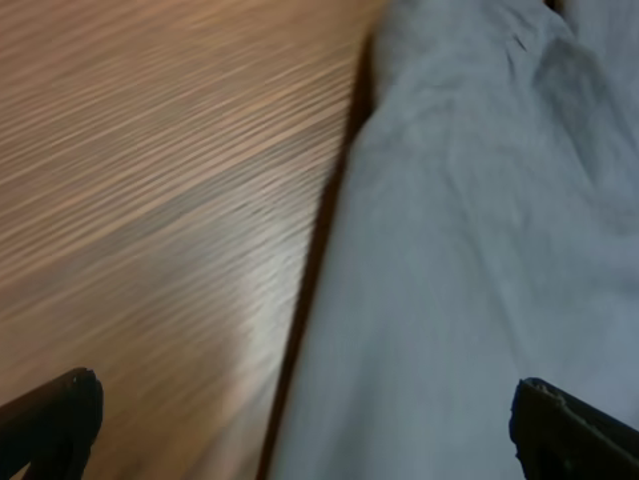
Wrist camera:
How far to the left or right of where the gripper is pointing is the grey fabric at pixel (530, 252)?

126 millimeters to the right.

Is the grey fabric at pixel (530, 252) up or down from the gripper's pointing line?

Down.

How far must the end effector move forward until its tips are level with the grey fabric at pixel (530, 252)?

146 millimeters.

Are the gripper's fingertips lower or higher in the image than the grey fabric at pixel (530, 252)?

Lower.

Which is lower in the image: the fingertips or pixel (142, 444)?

Pixel (142, 444).

